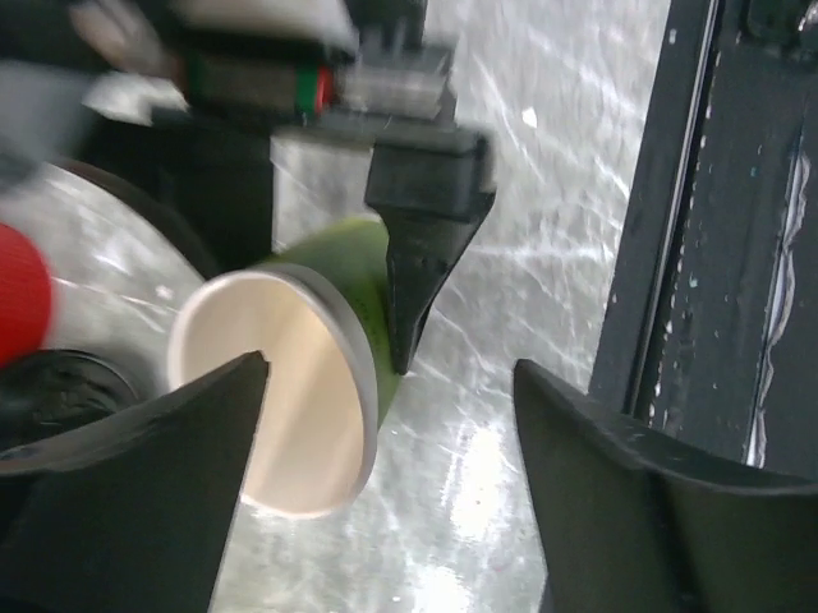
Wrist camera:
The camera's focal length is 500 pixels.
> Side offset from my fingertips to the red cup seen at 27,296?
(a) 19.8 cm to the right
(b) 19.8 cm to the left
b
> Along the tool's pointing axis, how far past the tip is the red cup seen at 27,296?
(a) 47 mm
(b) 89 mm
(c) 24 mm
b
